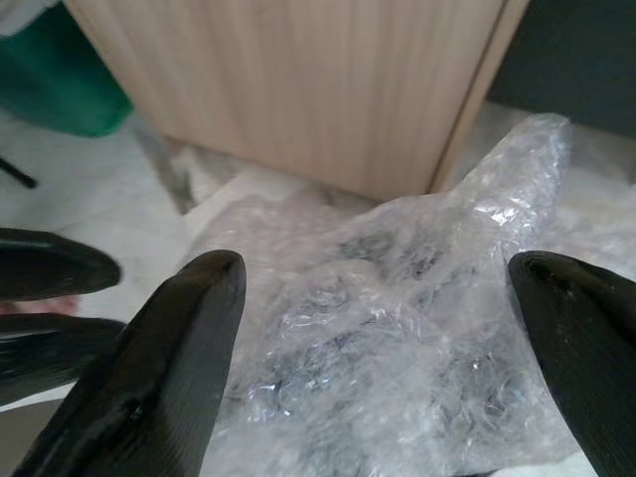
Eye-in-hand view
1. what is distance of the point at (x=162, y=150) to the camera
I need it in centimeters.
89.6 centimeters
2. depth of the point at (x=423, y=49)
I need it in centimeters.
39.9 centimeters
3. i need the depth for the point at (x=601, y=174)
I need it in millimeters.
837 millimeters
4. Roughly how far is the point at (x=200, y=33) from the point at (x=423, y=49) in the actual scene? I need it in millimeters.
280 millimeters
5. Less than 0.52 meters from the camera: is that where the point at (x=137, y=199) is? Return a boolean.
False
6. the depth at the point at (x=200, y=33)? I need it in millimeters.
499 millimeters
